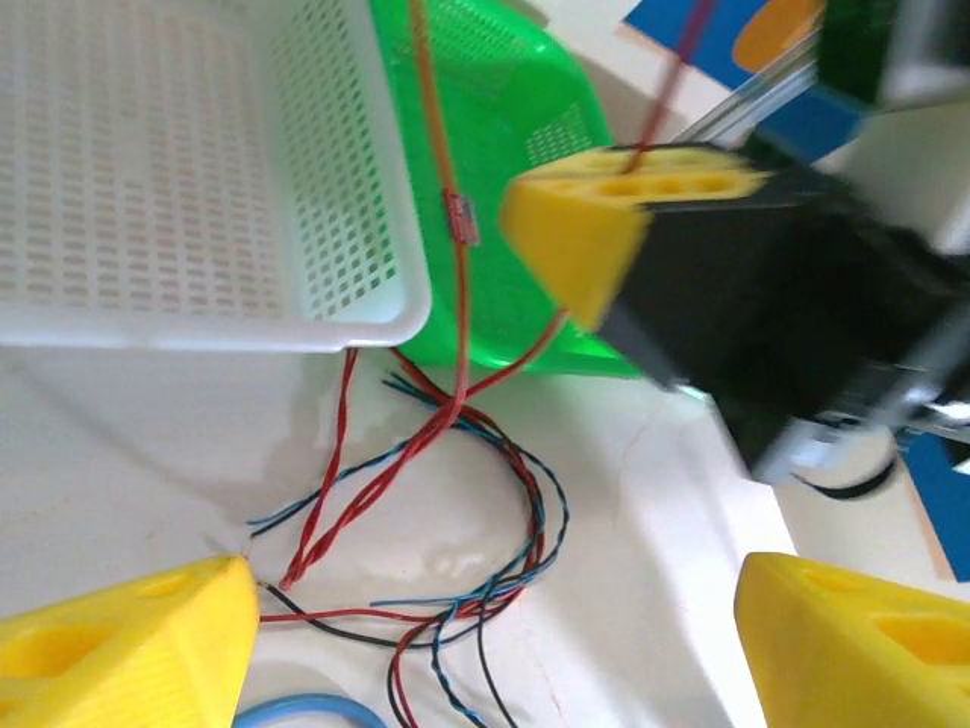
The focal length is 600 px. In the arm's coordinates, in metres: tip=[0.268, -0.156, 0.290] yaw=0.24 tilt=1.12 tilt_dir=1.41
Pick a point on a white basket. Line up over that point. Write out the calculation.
White basket: pixel (206, 185)
Going straight down, the gripper lands at: (132, 668)
Offset right in the image ≈ -0.035 m, after correcting for the viewing angle (in raw pixels, the point is right of the landing spot)
Offset up in the image ≈ 0.287 m
Image right, in the arm's axes = (cos(yaw), sin(yaw)) = (cos(0.24), sin(0.24)) = (0.971, 0.238)
Image up, in the arm's axes = (-sin(yaw), cos(yaw)) = (-0.238, 0.971)
Move = offset right × image right + offset up × image up = -0.035 × (0.971, 0.238) + 0.287 × (-0.238, 0.971) = (-0.102, 0.270) m
Target = tip + move = (0.268, -0.156) + (-0.102, 0.270) = (0.166, 0.114) m
Distance to move = √((-0.102)² + 0.270²) = 0.289 m
Lined up already (within 0.02 m)? 0.289 ≥ 0.02, so no
